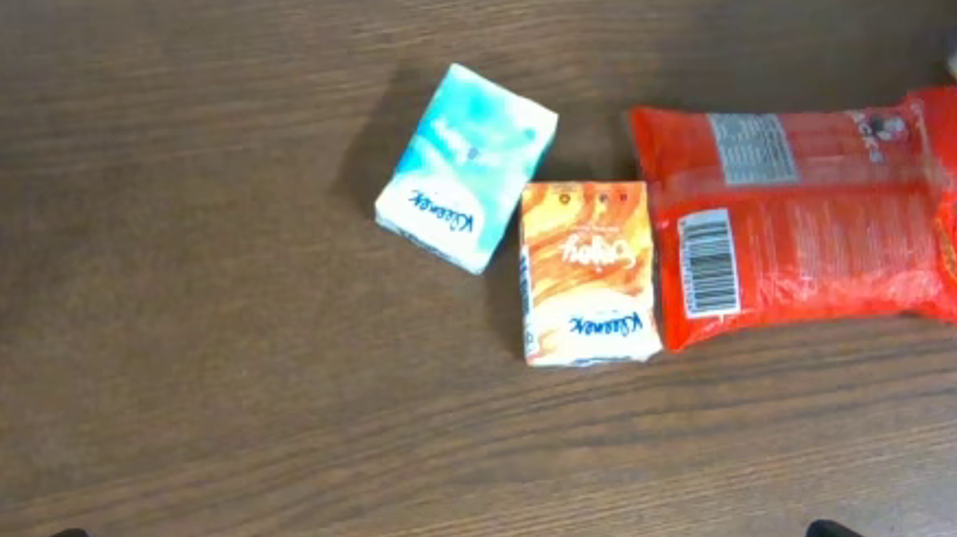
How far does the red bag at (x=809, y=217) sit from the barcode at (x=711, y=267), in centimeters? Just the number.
4.8
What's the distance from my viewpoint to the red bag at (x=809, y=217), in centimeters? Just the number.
29.4
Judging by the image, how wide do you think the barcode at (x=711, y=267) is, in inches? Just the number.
0.9
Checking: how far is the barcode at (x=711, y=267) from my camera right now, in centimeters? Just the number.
29.1
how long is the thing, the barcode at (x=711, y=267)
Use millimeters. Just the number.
42
